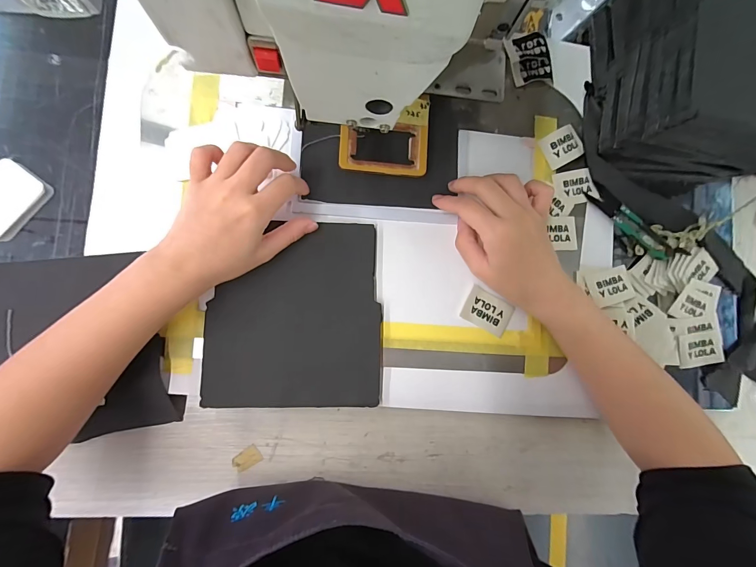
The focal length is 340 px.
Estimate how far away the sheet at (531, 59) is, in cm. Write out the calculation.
Opposite edges: (537, 31), (550, 85)
Real size ~ 5.6 cm
Size in pixels = sqrt((550 - 537)**2 + (85 - 31)**2) = 56 px
Distance = focal length * real size / size in pixels = 340 * 5.6 / 56 = 34.0 cm
